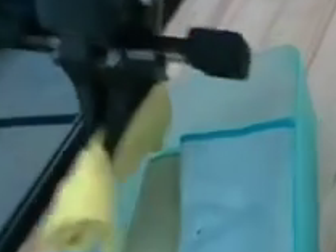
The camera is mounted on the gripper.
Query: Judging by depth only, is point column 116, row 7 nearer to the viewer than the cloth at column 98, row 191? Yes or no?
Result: Yes.
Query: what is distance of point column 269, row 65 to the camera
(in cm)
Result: Around 42.6 cm.
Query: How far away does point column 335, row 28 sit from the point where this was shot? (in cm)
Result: Point column 335, row 28 sits about 52.6 cm away.
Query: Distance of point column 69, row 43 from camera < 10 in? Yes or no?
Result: No.
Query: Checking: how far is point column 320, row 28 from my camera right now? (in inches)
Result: Around 21.2 in.
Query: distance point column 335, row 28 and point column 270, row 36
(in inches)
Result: Estimated: 2.8 in.
